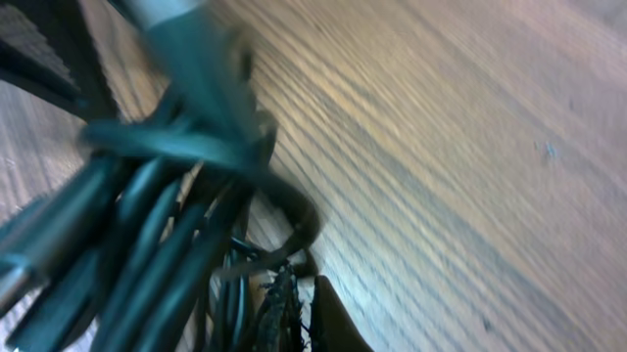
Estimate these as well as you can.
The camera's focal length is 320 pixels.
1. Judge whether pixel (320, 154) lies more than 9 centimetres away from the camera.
Yes.
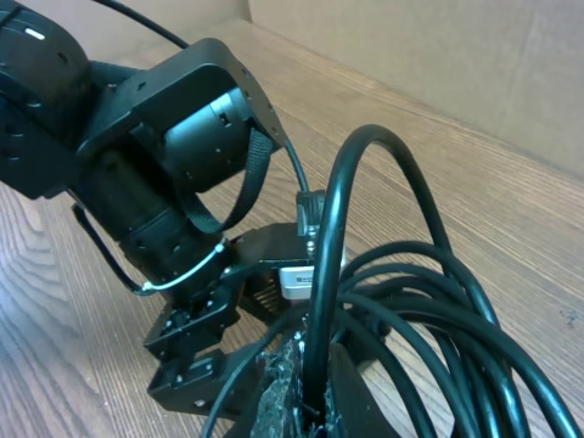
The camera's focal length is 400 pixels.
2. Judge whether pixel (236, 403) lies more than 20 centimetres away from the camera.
Yes.
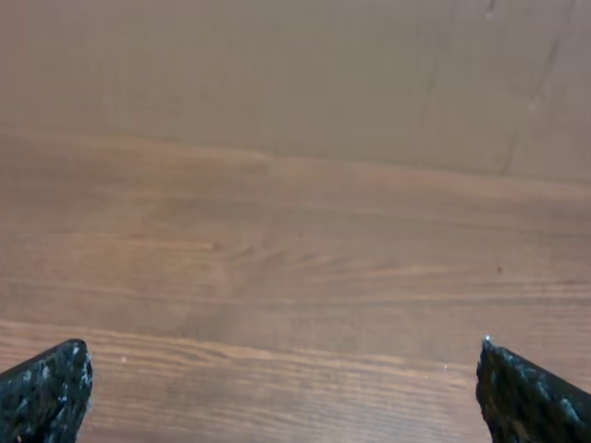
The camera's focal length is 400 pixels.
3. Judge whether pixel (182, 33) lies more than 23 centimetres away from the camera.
Yes.
